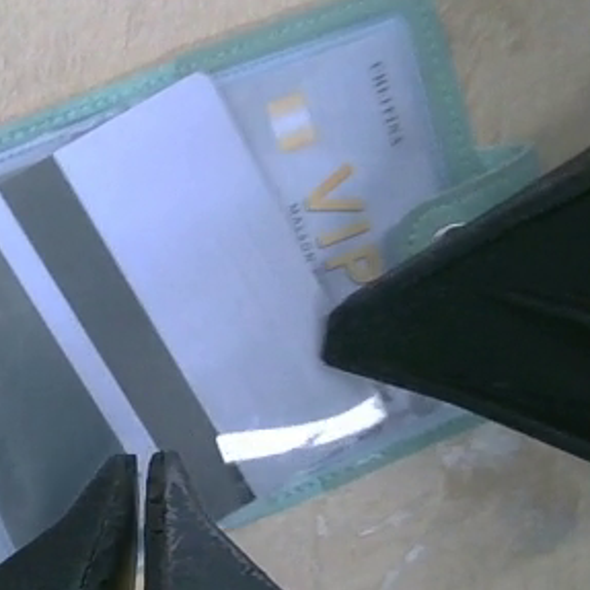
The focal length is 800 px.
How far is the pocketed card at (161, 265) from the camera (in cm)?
18.3
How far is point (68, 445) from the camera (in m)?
0.179
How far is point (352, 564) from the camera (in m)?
0.197
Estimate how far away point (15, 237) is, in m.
0.170
